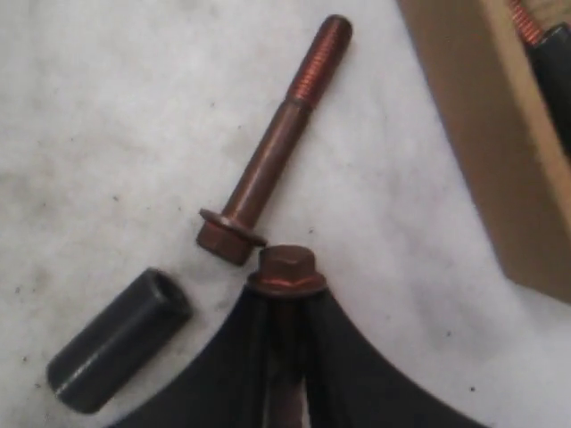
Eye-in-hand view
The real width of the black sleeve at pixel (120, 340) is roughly 2 centimetres.
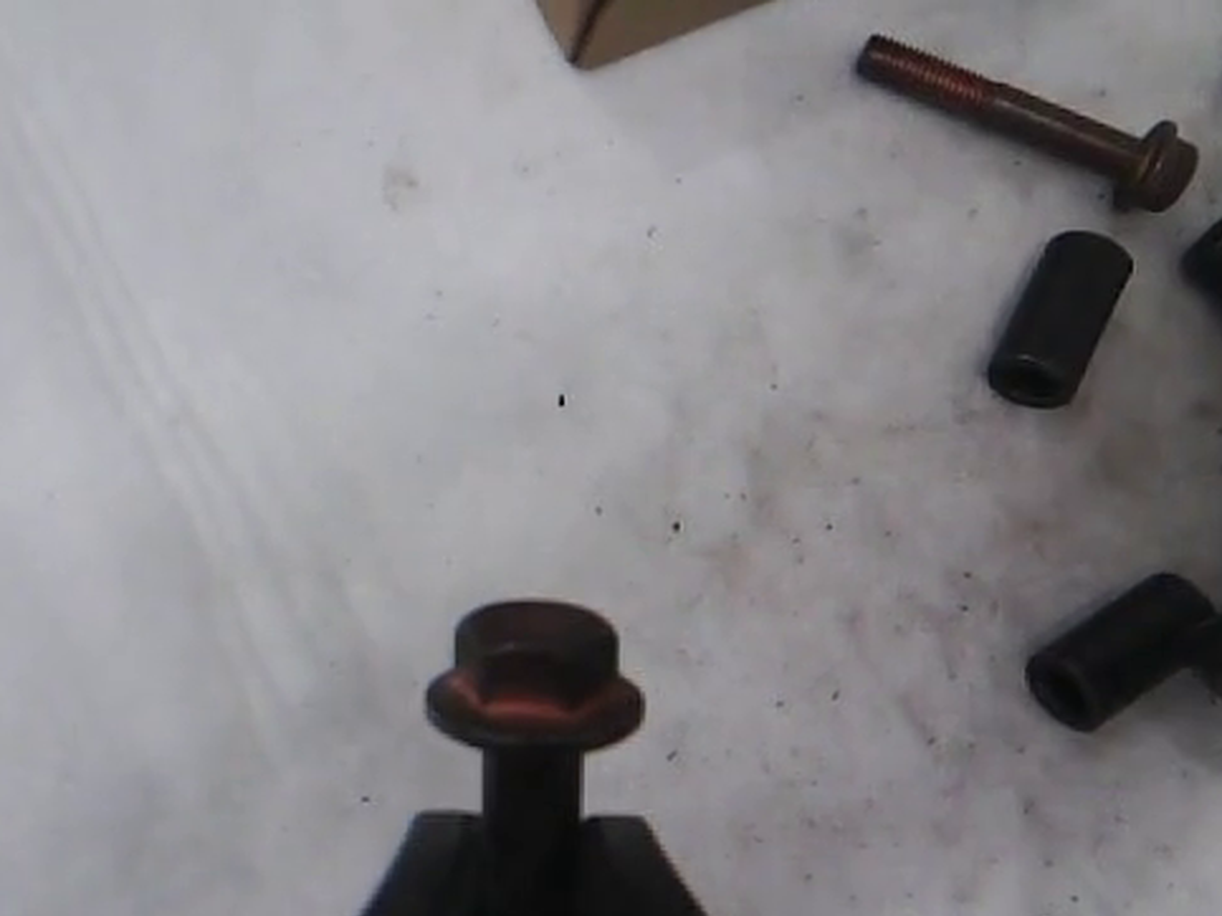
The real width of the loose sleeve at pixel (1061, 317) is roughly 2 centimetres.
